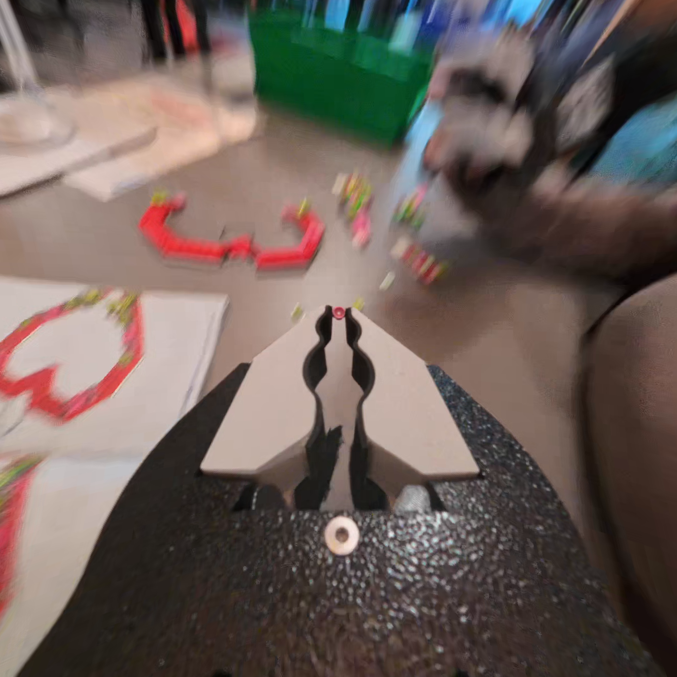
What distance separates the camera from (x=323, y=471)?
18.1 cm

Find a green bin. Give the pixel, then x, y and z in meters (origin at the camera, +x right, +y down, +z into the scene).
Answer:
[329,73], at (-0.014, -0.420, 0.450)

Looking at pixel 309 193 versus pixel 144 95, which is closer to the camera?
pixel 309 193

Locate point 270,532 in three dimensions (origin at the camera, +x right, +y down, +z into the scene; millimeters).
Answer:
(-12, 34, 50)

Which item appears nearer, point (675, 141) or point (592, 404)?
point (592, 404)

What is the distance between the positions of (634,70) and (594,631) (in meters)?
0.338

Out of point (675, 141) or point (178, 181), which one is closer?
point (178, 181)

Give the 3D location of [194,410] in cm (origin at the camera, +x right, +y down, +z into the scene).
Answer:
(-4.0, 2.0, 7.8)

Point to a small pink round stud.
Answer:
(338,312)

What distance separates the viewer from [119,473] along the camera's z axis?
0.147 m

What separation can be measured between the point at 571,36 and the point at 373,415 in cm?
253.9

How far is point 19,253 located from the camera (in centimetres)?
23.2

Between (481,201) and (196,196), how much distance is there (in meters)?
0.311

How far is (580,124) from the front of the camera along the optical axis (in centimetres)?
24.3

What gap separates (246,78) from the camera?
55.8 centimetres

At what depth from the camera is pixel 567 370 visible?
273 mm

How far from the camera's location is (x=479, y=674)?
1.44 inches

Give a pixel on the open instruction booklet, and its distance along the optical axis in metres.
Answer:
(95,366), 0.186 metres

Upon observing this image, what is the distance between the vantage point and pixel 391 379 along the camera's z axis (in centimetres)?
9.0

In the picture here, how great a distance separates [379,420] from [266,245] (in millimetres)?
261
